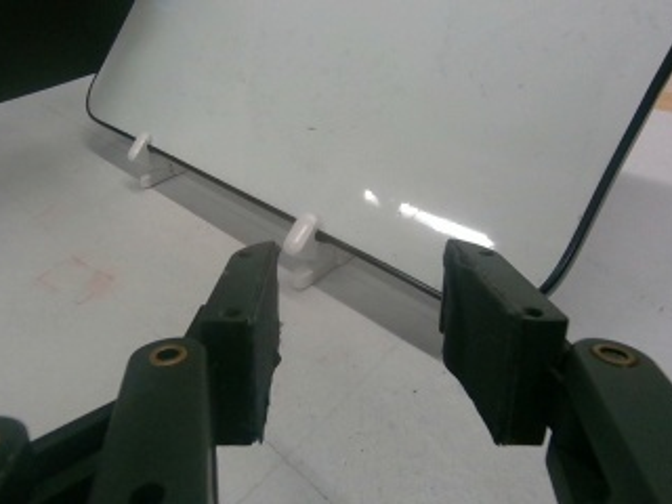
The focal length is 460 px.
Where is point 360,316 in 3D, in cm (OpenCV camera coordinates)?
(1.2, 3.1, 22.3)

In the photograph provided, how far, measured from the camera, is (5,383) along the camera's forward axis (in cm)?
20.6

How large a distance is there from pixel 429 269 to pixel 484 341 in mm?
111

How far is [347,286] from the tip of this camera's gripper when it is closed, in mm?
126

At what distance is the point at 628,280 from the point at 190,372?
234 millimetres

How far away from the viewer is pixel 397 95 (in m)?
0.224

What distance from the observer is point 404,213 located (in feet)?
0.674

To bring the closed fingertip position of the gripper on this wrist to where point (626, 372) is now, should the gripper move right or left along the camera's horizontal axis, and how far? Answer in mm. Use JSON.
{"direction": "right", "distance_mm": 36}

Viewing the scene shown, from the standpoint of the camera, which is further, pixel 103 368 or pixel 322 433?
pixel 103 368

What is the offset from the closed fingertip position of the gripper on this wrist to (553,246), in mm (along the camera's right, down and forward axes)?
(76, -8, 60)

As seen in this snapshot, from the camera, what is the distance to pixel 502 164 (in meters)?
0.189

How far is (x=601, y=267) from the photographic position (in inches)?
9.38

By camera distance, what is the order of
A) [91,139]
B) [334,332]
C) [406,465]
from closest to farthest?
1. [406,465]
2. [334,332]
3. [91,139]

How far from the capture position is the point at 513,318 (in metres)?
0.074

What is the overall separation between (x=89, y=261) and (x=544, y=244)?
0.248 metres

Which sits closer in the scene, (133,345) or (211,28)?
(133,345)

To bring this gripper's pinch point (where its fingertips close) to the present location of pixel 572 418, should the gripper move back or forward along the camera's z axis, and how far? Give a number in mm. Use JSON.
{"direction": "back", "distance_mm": 43}

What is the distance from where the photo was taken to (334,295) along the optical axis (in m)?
0.235

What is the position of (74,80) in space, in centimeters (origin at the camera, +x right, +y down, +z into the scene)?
(-32.3, -21.1, 54.9)

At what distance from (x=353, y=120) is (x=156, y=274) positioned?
0.458ft

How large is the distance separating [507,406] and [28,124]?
1.727ft

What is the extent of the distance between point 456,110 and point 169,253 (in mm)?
180

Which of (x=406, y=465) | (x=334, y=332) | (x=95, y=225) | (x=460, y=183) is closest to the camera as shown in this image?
(x=406, y=465)

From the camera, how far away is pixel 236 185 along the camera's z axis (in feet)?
0.863

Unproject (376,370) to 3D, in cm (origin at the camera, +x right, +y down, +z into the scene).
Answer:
(1.8, 5.2, 19.9)

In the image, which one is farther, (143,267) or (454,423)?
(143,267)

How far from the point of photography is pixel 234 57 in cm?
29.6
